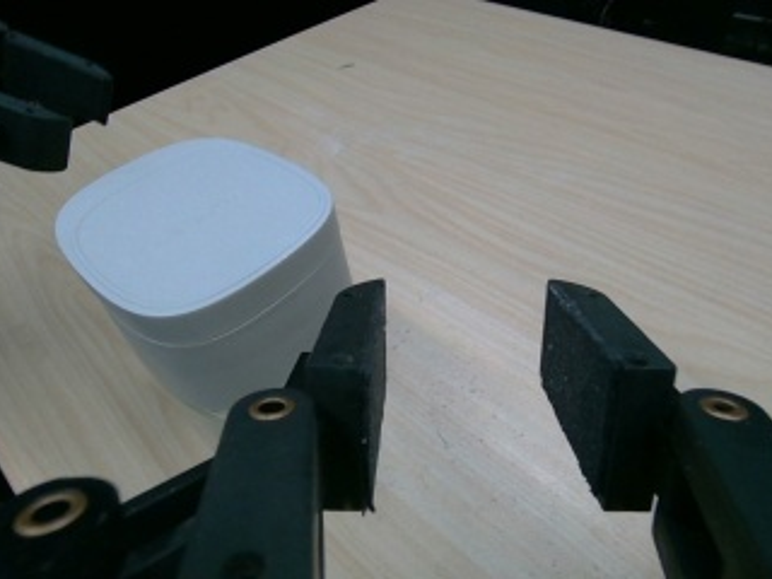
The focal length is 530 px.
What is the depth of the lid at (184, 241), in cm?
16.2
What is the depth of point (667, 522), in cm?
6.9
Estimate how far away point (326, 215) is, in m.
0.16
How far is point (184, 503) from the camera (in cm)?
6.6
